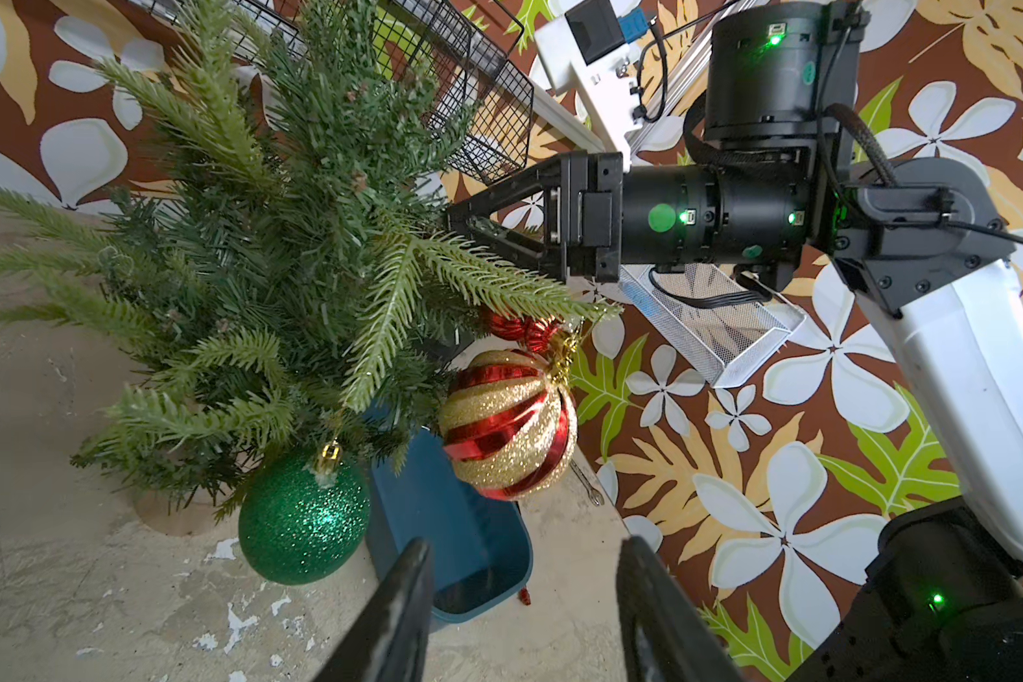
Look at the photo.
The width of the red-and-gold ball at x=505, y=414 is 7.5 cm.
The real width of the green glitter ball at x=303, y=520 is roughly 5.5 cm.
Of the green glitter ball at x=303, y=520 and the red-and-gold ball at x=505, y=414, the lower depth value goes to the green glitter ball.
